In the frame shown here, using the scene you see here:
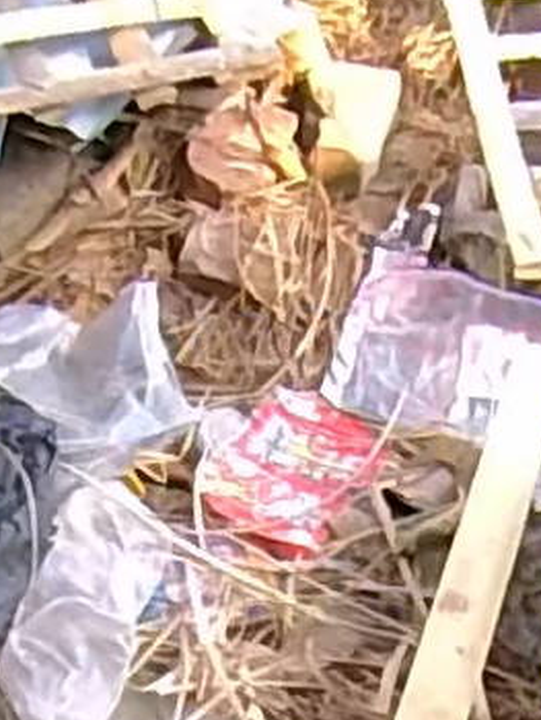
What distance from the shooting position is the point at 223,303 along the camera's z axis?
105.9 centimetres

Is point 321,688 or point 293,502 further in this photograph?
point 293,502

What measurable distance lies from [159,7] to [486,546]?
547 mm

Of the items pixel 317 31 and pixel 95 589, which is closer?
pixel 95 589

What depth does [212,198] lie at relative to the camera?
1101 millimetres

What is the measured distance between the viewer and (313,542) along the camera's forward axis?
0.858m

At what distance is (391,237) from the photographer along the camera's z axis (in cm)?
109.1

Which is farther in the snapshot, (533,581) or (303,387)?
(303,387)

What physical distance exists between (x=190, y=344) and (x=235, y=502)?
0.209m

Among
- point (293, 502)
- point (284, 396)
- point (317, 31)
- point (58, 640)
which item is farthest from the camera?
point (317, 31)

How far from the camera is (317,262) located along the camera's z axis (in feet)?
3.514

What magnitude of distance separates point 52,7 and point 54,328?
10.17 inches

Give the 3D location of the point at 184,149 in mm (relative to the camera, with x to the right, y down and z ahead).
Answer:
(-78, -185, 1138)

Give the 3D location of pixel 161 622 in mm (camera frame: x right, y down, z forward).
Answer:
(-67, 164, 773)

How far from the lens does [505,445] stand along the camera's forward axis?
2.581ft

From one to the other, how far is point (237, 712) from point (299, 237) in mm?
469

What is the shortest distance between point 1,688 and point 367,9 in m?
0.800

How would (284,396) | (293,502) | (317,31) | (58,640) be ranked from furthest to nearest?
(317,31)
(284,396)
(293,502)
(58,640)

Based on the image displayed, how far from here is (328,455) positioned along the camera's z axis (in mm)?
953

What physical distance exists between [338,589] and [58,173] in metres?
0.475

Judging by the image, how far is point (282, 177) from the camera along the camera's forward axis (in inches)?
43.66

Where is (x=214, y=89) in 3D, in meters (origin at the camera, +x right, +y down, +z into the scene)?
(-0.050, -0.233, 1.125)

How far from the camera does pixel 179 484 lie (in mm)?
924
